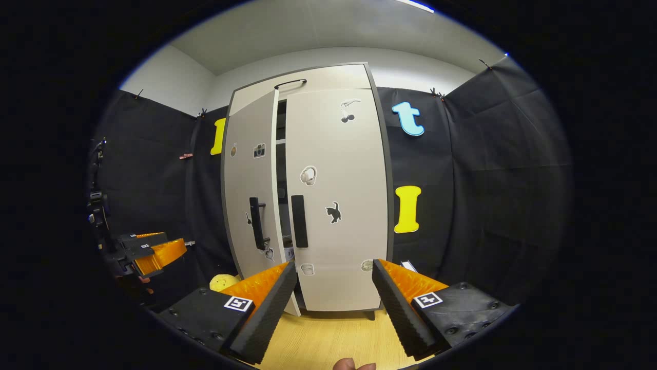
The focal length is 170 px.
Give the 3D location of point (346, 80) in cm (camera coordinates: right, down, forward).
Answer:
(5.3, -38.8, 41.3)

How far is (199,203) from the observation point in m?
0.909

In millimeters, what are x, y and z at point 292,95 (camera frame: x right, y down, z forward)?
(-118, -335, 431)

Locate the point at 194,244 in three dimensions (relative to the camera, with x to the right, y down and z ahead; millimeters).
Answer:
(-1014, 472, 856)

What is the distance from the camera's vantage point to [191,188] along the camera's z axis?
0.880m

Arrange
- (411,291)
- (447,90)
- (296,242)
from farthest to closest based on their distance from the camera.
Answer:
(447,90), (296,242), (411,291)

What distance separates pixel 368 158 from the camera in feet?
1.316

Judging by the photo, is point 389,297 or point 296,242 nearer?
point 389,297

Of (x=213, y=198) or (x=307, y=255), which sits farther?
(x=213, y=198)

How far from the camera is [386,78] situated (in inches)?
36.11

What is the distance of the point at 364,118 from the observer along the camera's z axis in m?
0.403

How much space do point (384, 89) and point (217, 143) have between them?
124.6cm

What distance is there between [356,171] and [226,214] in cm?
43.8

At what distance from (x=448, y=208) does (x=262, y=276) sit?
3.732 feet

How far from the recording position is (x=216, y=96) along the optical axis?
88.3 cm

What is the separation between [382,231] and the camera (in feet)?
1.309

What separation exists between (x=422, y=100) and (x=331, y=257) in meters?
1.231

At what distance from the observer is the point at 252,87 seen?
1.501ft

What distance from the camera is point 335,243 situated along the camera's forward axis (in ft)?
1.332

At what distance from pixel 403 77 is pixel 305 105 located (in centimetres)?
107.8

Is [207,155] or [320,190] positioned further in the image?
[207,155]

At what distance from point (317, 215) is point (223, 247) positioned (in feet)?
3.249

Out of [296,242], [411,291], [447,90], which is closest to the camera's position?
[411,291]
